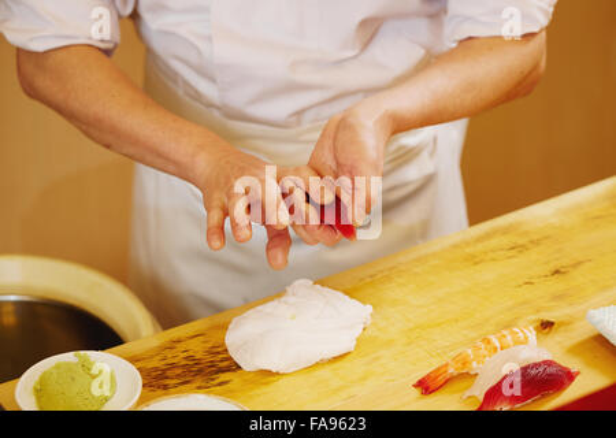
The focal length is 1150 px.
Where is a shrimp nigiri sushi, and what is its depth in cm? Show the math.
Pixel: (475, 357)
Opposite edges: (414, 386), (531, 327)
Apparent size = sqrt((531 - 414)**2 + (386 - 327)**2) = 131 px
Actual size ~ 10.9 cm
Depth = focal length * actual size / apparent size = 1150 * 10.9 / 131 = 95.7 cm
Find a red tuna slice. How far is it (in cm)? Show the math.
Pixel: (527, 385)
Opposite edges: (478, 408), (578, 371)
Apparent size = sqrt((578 - 478)**2 + (408 - 371)**2) = 107 px
Actual size ~ 8.4 cm
Depth = focal length * actual size / apparent size = 1150 * 8.4 / 107 = 90.3 cm
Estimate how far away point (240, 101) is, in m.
1.195
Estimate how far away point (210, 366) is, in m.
0.986
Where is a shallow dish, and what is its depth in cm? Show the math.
Pixel: (115, 364)
Opposite edges: (18, 382), (140, 379)
Apparent size = sqrt((140 - 18)**2 + (382 - 379)**2) = 122 px
Actual size ~ 9.7 cm
Depth = focal length * actual size / apparent size = 1150 * 9.7 / 122 = 91.4 cm
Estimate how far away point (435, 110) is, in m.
1.147
